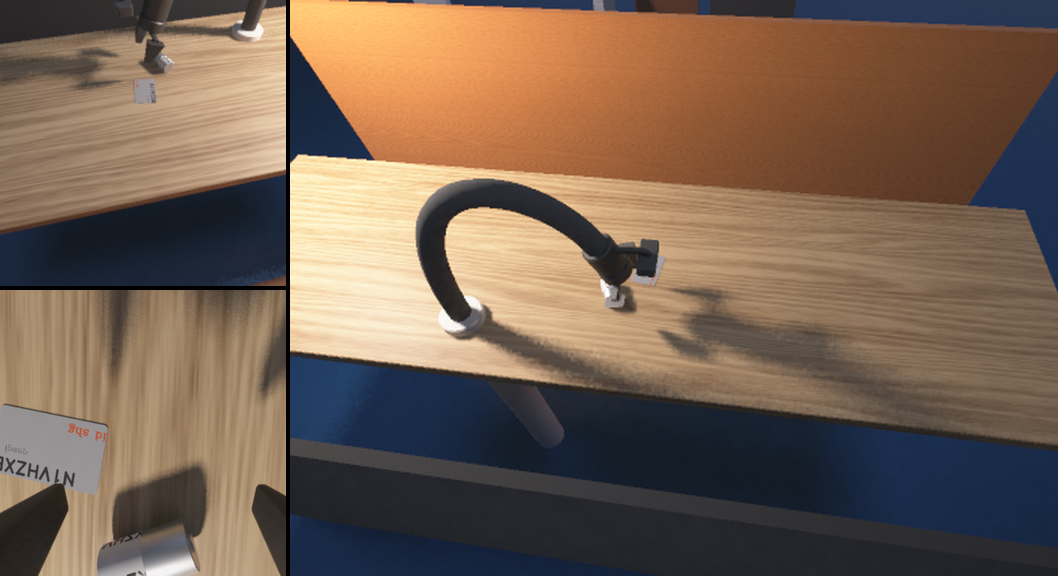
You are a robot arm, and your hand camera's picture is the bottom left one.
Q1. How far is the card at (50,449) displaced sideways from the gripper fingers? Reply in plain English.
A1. 8.5 cm to the left to line up with the card at (50,449).

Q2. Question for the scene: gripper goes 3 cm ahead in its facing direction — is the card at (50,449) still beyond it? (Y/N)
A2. Y

